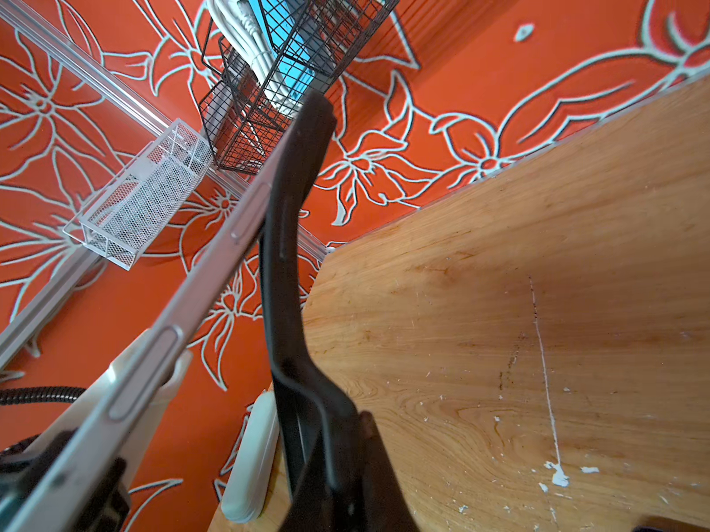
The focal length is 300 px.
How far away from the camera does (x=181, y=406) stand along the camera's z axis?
1.994 ft

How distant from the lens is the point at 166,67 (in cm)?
55.0

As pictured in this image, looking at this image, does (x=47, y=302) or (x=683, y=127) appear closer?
(x=683, y=127)

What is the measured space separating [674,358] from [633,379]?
0.027 meters

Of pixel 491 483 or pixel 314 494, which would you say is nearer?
pixel 314 494

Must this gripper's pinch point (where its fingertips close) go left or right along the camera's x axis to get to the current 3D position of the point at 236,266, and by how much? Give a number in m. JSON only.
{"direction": "left", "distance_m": 0.037}

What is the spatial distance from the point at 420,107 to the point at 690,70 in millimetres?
301

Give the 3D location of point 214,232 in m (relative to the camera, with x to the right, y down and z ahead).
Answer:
(-0.344, -0.077, 0.717)

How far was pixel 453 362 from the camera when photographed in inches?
13.53

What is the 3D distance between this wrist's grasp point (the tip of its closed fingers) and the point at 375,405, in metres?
0.328

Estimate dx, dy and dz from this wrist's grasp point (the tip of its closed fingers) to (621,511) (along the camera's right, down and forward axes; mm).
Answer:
(169, 96, 98)

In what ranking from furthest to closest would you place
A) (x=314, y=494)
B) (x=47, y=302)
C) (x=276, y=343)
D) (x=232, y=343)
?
(x=232, y=343)
(x=47, y=302)
(x=276, y=343)
(x=314, y=494)

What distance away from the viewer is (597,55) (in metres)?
0.351

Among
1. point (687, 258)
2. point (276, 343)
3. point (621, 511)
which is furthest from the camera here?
point (687, 258)

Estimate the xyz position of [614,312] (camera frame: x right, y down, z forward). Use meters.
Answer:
(0.217, 0.036, 0.254)

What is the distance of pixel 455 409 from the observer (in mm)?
311

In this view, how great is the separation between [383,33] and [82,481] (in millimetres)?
492

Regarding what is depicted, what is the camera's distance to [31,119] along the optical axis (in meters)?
0.544

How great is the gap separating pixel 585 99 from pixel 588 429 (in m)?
0.372

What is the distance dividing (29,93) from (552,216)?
2.999 feet

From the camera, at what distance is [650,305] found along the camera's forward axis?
238mm

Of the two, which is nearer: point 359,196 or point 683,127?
point 683,127

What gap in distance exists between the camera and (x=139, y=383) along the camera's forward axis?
0.077m

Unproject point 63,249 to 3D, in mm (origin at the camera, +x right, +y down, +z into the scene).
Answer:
(-540, -29, 538)

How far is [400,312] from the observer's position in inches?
18.23

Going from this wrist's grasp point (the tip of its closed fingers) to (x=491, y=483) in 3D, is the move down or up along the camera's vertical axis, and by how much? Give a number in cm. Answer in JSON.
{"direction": "down", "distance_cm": 12.0}

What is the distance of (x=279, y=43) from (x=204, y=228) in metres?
0.508
